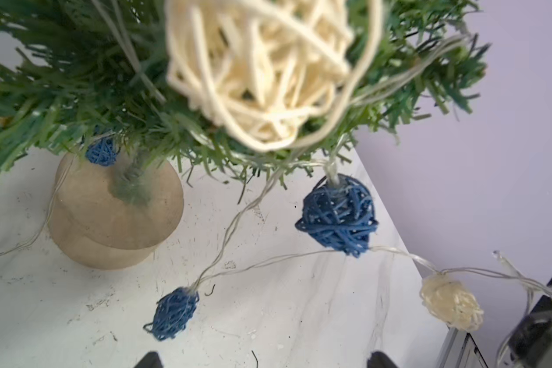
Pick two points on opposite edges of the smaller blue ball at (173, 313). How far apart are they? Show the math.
True span ≈ 2.3 cm
Endpoints: (157, 302), (186, 322)
Span in the image = √((186 − 157)² + (322 − 302)²) = 35 px
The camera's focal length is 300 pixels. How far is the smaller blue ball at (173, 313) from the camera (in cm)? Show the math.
Distance = focal length × true span ÷ span in the image = 300 × 2.3 ÷ 35 = 19.7 cm
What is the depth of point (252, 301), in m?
0.325
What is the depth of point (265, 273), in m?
0.353
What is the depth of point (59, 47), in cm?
10.5
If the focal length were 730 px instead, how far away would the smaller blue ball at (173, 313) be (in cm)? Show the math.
Distance = focal length × true span ÷ span in the image = 730 × 2.3 ÷ 35 = 48.0 cm
